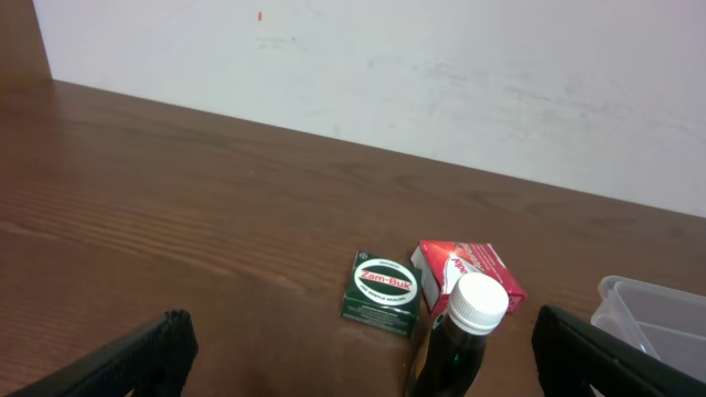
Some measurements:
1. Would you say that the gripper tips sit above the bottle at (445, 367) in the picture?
yes
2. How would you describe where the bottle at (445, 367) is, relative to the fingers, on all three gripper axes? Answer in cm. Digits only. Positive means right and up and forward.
5.2, -10.5, 7.2
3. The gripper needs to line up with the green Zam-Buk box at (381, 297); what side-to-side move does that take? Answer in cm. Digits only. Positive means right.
2.1
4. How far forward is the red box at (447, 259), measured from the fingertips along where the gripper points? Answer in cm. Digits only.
20.5
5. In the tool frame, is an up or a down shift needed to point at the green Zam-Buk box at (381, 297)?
down
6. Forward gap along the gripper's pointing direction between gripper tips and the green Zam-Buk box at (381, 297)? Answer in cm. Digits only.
15.7
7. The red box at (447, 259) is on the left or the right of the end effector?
right
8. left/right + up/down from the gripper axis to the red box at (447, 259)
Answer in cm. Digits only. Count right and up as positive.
8.6, -12.5
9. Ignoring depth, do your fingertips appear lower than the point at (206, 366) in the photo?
no
